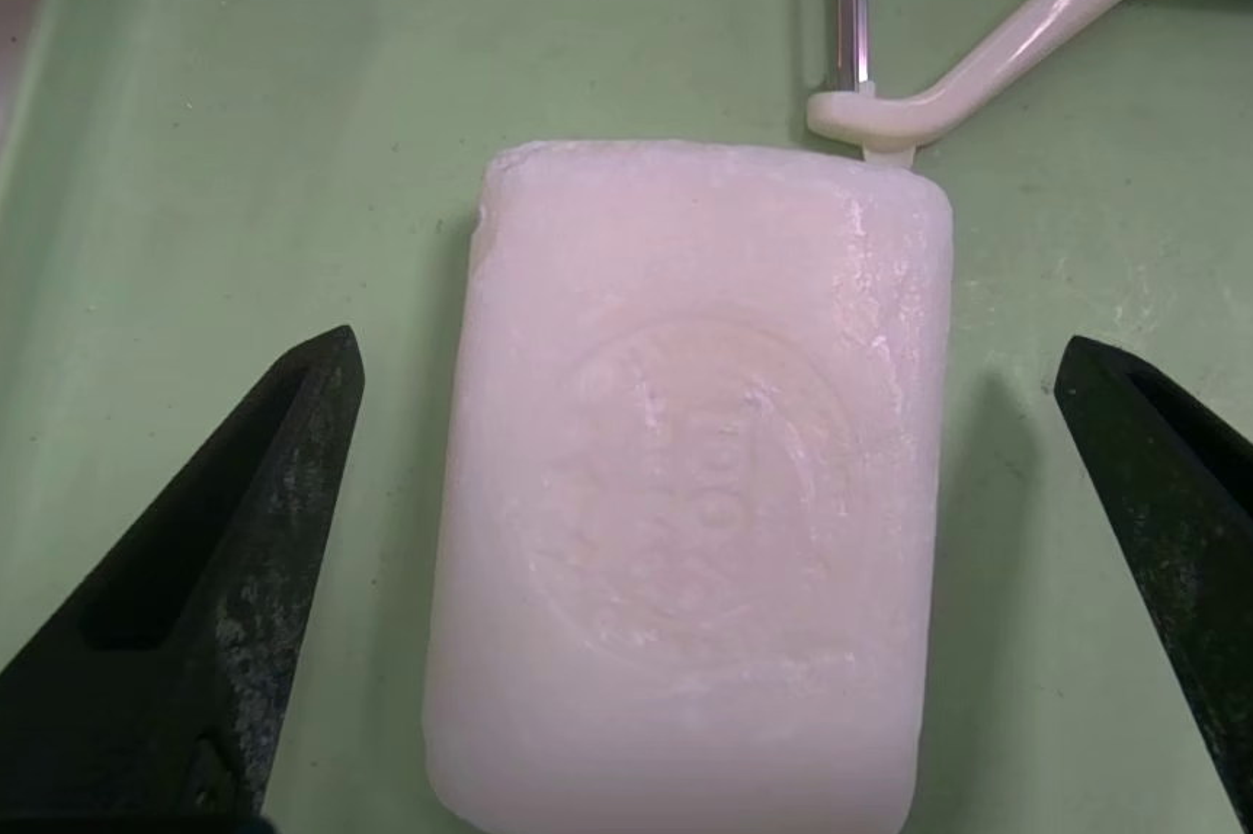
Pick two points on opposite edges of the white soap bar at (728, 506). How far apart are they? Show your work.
Actual size: about 5.9 cm
Endpoints: (445, 483), (935, 523)
Apparent size = sqrt((935 - 445)^2 + (523 - 483)^2) = 492 px
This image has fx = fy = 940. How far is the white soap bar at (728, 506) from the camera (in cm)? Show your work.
Distance = focal length * actual size / apparent size = 940 * 5.9 / 492 = 11.3 cm
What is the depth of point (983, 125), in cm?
14.0
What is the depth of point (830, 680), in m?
0.108
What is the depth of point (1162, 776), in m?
0.133
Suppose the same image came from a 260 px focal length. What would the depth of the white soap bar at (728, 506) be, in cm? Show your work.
Distance = focal length * actual size / apparent size = 260 * 5.9 / 492 = 3.1 cm
